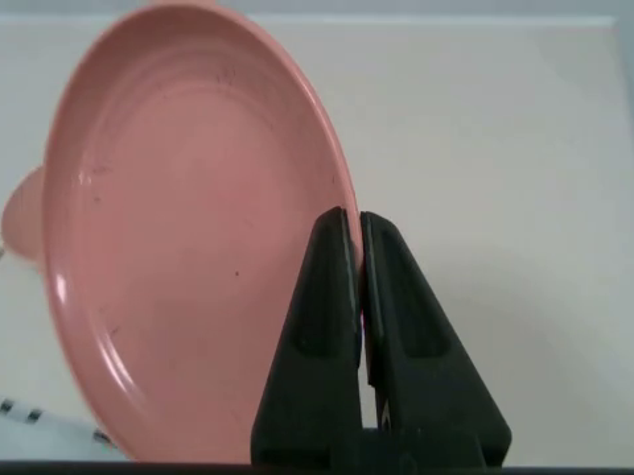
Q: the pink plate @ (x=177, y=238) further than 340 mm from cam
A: no
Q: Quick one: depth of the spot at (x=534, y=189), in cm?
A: That's 45.3 cm.
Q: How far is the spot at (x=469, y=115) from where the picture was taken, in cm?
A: About 53.5 cm.
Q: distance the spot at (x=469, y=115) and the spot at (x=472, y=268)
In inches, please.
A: Roughly 9.1 in in a straight line.
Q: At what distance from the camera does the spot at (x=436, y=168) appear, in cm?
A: Maybe 49.0 cm.
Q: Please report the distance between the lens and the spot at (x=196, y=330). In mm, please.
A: Approximately 170 mm.
